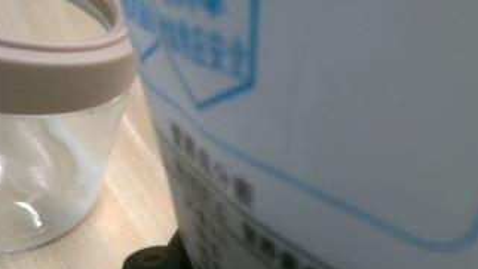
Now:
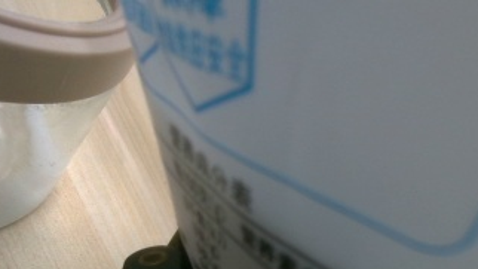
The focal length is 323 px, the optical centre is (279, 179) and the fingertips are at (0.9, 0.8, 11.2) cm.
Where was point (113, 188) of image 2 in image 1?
[148, 193]
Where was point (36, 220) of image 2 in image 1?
[87, 228]
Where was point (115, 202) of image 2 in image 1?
[151, 206]
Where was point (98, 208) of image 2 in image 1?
[138, 213]
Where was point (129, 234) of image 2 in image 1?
[168, 232]
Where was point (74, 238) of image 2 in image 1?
[121, 240]
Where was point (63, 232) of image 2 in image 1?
[110, 236]
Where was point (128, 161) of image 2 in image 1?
[158, 169]
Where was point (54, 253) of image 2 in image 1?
[105, 254]
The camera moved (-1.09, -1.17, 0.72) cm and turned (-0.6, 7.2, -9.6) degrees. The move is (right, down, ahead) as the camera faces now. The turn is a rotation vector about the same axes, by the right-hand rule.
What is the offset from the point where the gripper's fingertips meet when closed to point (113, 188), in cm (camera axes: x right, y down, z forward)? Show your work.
Match in image 1: (148, 193)
Lens distortion: small
Without the rotation = (148, 193) rotated by (0.6, -7.2, 9.6) degrees = (98, 163)
Shift in y = 163 − 188 = -25 px
Pixels from centre = 163 − 179 = -16 px
Depth = (focal length × move down − pixels from centre × move ahead) / shift = (323 × (-1.17) − (-16) × 0.72) / (-25) = (-377.91 − (-11.52)) / (-25) = -366.39 / (-25) = 14.7 cm
Right of the camera = (x − centre x) × depth / focal length = (113 − 279) × 14.7 / 323 = -7.6 cm
Down from the camera = (y − centre y) × depth / focal length = (188 − 179) × 14.7 / 323 = 0.4 cm
From the fingertips = (right, down, depth) − fingertips = (-7.6, 0.4, 14.7) − (0.9, 0.8, 11.2) = (-8.5, -0.4, 3.5) cm
Would closing now pinch that exact spot? no
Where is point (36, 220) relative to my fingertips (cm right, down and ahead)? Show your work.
Match in image 1: (87, 228)
Lens distortion: small
Without the rotation = (87, 228) rotated by (0.6, -7.2, 9.6) degrees = (22, 190)
Shift in y = 190 − 220 = -30 px
Pixels from centre = 190 − 179 = 11 px
Depth = (focal length × move down − pixels from centre × move ahead) / shift = (323 × (-1.17) − 11 × 0.72) / (-30) = (-377.91 − 7.92) / (-30) = -385.83 / (-30) = 12.9 cm
Right of the camera = (x − centre x) × depth / focal length = (36 − 279) × 12.9 / 323 = -9.7 cm
Down from the camera = (y − centre y) × depth / focal length = (220 − 179) × 12.9 / 323 = 1.6 cm
From the fingertips = (right, down, depth) − fingertips = (-9.7, 1.6, 12.9) − (0.9, 0.8, 11.2) = (-10.6, 0.8, 1.7) cm
Would closing now pinch that exact spot? no
